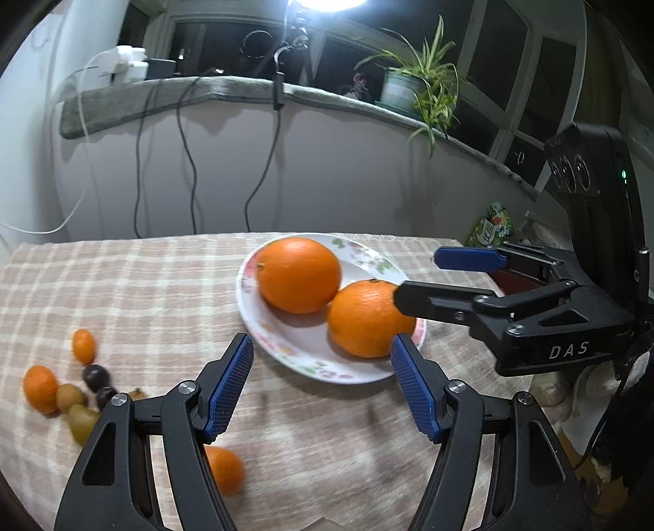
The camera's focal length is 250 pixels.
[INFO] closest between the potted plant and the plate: the plate
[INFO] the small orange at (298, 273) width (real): 7.0 cm
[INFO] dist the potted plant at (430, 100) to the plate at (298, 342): 45.2 cm
